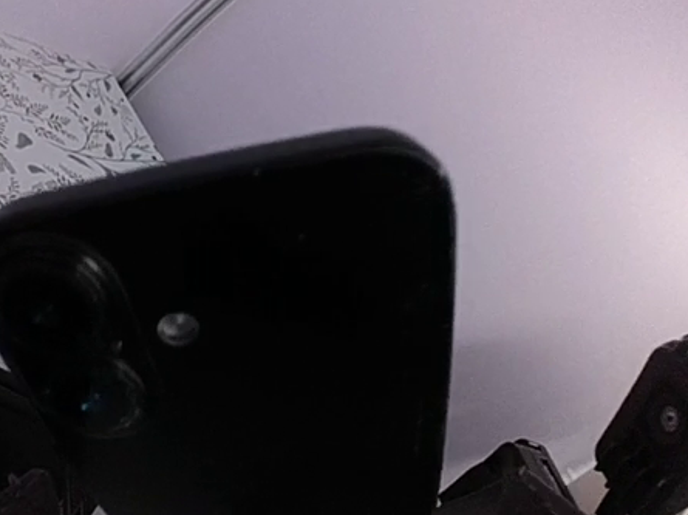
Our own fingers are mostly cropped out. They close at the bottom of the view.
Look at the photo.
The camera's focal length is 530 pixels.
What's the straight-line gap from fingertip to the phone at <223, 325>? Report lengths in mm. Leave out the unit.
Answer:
45
